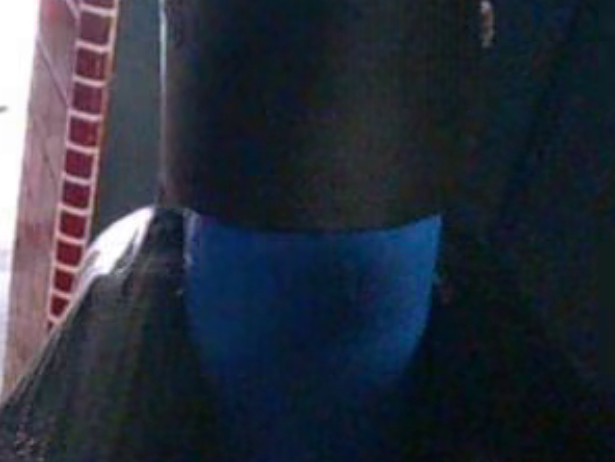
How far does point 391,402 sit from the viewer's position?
2.65 inches

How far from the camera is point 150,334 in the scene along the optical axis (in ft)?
0.208

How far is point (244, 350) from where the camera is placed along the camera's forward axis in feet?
0.212

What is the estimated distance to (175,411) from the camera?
61 mm

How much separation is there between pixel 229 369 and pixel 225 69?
2.3 cm

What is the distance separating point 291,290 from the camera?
62 mm

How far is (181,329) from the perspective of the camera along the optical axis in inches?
2.57

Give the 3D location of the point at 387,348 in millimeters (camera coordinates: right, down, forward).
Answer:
(6, 9, 65)

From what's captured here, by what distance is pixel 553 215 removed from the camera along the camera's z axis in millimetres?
417

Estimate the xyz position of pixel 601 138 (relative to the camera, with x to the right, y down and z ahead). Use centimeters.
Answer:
(12.9, -4.2, 39.7)

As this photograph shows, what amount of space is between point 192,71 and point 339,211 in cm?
1.5

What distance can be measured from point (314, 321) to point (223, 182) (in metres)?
0.012

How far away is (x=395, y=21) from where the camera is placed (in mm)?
58

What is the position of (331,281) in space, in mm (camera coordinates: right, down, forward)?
(2, 4, 61)

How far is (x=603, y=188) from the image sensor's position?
404mm
